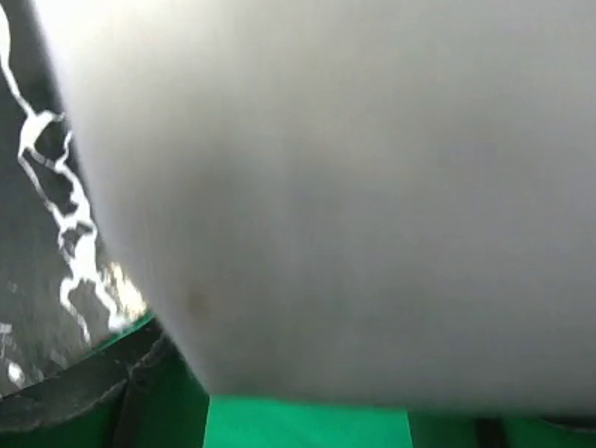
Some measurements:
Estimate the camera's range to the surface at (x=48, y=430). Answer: Around 6.4 centimetres.
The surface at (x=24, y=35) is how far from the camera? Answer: Around 18.1 centimetres.
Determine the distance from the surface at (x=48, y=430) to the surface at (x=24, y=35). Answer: Around 15.3 centimetres.
